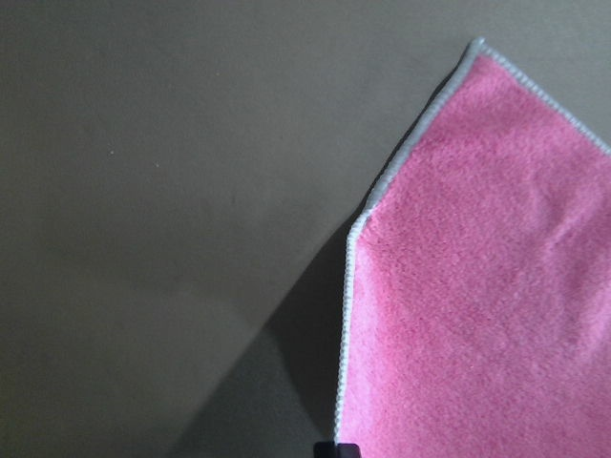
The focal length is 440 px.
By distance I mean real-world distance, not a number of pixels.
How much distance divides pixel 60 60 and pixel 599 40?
0.923ft

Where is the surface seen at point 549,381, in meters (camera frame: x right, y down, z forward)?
(0.136, 0.084, 0.248)

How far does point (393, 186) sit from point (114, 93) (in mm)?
141

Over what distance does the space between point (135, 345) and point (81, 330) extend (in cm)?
2.5

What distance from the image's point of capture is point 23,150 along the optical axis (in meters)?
0.20

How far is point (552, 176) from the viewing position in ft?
0.80

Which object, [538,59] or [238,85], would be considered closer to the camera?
[238,85]

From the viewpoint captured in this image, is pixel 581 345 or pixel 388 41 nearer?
pixel 388 41

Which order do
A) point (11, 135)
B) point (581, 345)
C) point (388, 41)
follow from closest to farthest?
point (11, 135) < point (388, 41) < point (581, 345)

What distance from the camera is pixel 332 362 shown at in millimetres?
227

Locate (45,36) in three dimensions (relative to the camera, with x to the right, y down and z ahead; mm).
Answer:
(-116, -87, 196)

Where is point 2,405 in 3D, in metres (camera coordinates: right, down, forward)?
(-0.138, 0.079, 0.200)

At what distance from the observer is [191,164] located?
0.21 meters

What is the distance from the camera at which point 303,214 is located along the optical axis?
0.22m

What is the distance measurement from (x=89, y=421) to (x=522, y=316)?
22.7cm

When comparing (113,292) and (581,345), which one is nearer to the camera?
(113,292)

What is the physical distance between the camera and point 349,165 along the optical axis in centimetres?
22.5

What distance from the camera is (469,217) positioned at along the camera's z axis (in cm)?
23.5

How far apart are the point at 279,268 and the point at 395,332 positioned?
0.07 m

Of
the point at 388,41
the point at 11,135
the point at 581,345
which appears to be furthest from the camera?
the point at 581,345

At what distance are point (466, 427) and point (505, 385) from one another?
0.104 ft

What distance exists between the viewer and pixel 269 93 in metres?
0.22

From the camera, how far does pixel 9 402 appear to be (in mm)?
200
